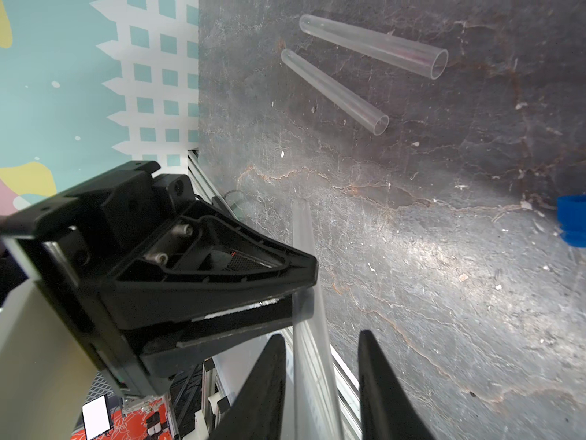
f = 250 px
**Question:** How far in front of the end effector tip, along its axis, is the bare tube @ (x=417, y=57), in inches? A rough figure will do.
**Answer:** 5

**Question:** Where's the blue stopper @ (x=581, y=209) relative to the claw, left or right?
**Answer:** right

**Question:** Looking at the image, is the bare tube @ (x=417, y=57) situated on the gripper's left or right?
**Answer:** right

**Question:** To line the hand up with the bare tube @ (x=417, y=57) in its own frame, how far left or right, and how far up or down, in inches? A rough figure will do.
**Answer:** 3 to the right / 4 up

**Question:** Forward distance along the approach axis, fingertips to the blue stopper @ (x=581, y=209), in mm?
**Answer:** 33

